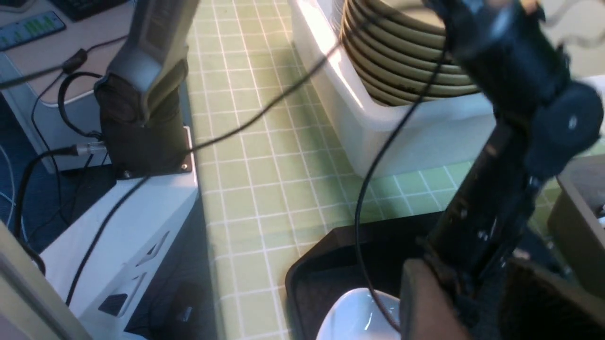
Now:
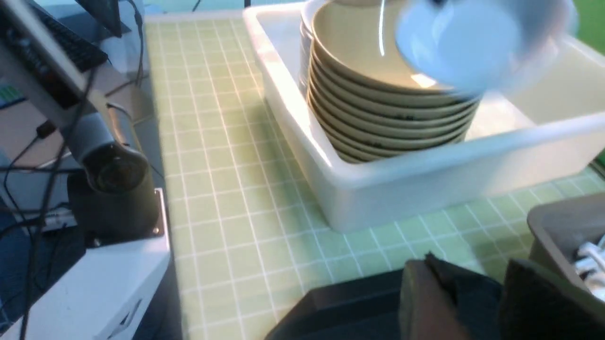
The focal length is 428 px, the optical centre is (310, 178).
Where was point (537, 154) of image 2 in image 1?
hidden
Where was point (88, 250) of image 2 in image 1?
[118, 181]
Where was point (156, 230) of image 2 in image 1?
[184, 166]
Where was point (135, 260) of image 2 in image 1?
[164, 193]
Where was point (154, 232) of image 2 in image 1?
[182, 167]
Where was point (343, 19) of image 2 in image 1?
out of view
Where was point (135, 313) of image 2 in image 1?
[162, 245]
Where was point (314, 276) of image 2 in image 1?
[337, 217]
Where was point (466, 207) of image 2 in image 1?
hidden
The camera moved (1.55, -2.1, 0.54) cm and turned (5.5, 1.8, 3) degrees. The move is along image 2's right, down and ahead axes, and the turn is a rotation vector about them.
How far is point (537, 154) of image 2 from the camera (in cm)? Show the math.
In image 1: hidden, so can't triangulate
Depth ≈ 53.4 cm
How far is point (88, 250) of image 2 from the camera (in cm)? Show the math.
In image 1: (118, 181)
Lens distortion: small
Without the rotation = (118, 181) rotated by (-5.5, -1.8, -3) degrees = (102, 233)
Disparity in y = 233 − 250 = -17 px
Pixels from centre = 233 − 178 = 55 px
Depth = (focal length × move down − pixels from centre × move ahead) / disparity = (428 × (-2.1) − 55 × 0.54) / (-17) = (-898.8 − 29.7) / (-17) = -928.5 / (-17) = 54.6 cm
